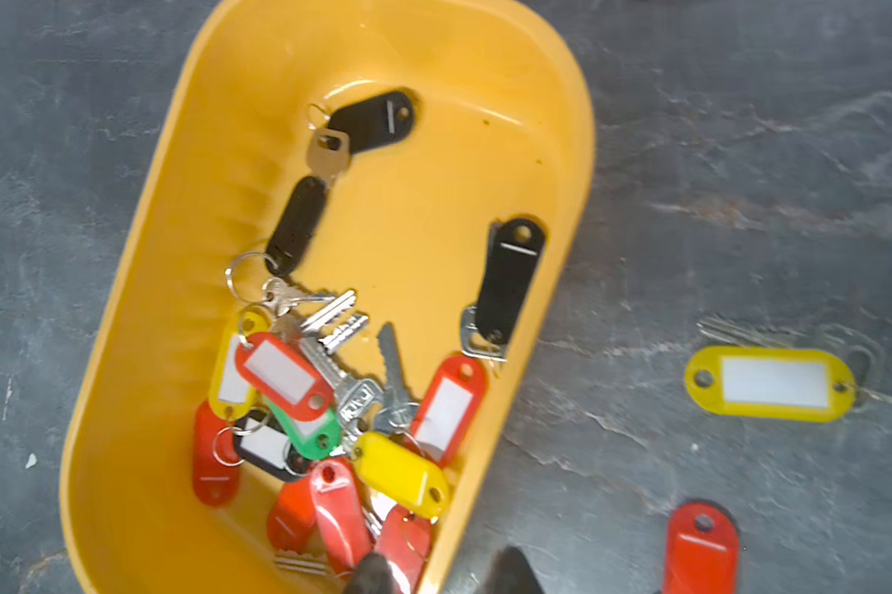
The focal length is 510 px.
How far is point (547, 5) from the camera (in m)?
0.216
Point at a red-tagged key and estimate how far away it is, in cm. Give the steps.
Position in the image: (275, 366)
Endpoints: (246, 341), (324, 413)
Size in pixels = sqrt((324 - 246)^2 + (413 - 341)^2) = 106 px
Actual size ≈ 4.7 cm
Distance = focal length * actual size / size in pixels = 510 * 4.7 / 106 = 22.6 cm
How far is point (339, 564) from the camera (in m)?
0.223
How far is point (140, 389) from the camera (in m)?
0.228
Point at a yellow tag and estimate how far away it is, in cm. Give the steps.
Position in the image: (739, 379)
Endpoints: (768, 417), (773, 349)
Size in pixels = sqrt((773 - 768)^2 + (417 - 349)^2) = 68 px
Actual size ≈ 2.2 cm
Distance = focal length * actual size / size in pixels = 510 * 2.2 / 68 = 16.5 cm
